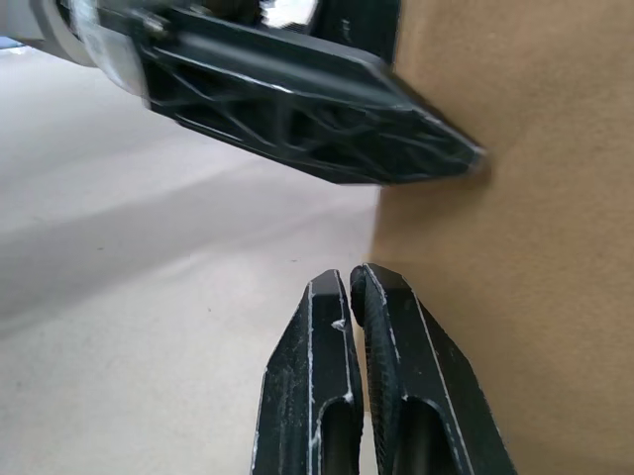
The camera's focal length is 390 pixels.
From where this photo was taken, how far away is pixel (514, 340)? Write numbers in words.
nine centimetres
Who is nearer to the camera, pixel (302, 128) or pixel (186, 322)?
pixel (302, 128)
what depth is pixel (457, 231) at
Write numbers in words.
nine centimetres
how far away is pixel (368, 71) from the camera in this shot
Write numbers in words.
eight centimetres
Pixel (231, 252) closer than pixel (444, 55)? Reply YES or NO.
NO
